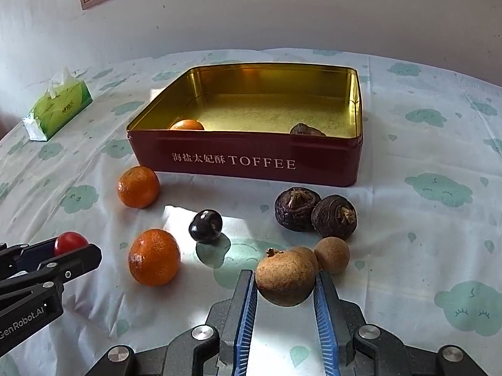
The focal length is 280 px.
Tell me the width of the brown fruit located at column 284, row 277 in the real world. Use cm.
2.4 cm.
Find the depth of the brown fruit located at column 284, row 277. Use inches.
4.3 in.
